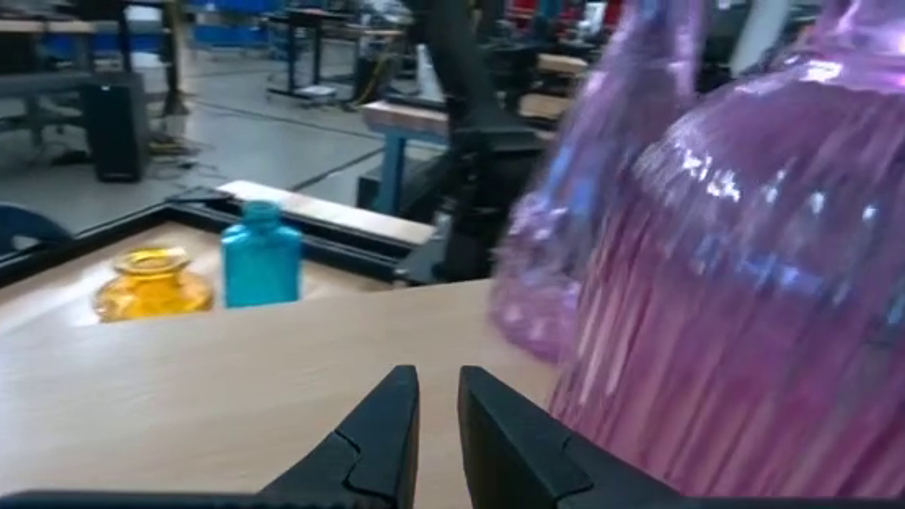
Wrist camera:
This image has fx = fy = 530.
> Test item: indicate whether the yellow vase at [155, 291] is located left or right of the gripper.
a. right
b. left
b
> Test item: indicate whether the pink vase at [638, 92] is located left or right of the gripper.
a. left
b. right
b
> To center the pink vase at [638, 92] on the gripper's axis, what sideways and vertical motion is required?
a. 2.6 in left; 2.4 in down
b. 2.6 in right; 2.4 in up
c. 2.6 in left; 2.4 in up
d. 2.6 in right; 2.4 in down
b
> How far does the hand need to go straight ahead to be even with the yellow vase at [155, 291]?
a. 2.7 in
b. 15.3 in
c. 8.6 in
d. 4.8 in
c
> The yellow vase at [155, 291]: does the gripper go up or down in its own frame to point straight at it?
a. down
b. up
a
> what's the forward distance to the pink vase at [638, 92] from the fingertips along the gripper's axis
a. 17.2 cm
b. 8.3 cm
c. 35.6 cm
b
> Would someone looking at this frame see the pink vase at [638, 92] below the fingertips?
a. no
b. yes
a
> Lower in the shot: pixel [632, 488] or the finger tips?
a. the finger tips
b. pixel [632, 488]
b
